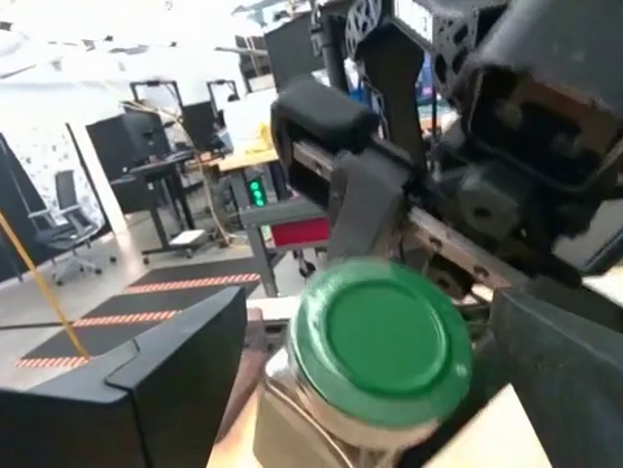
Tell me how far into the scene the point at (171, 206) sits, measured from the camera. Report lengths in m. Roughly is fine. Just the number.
5.0
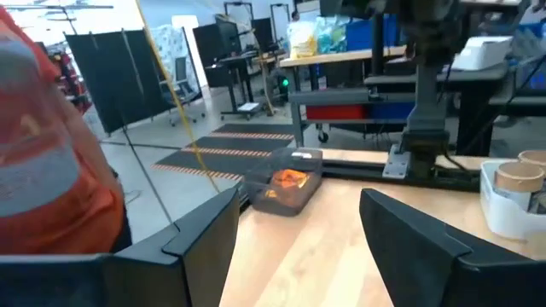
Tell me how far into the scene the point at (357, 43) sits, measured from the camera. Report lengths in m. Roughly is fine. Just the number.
2.2
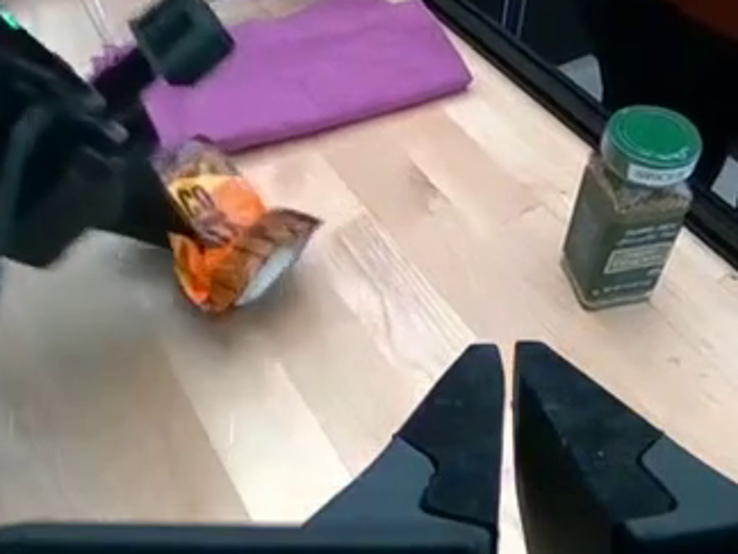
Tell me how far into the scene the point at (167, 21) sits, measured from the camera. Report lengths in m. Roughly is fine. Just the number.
0.3
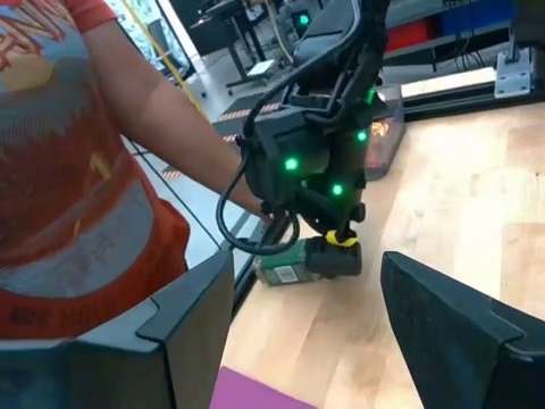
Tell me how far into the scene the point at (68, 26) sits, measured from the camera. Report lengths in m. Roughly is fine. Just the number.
0.4
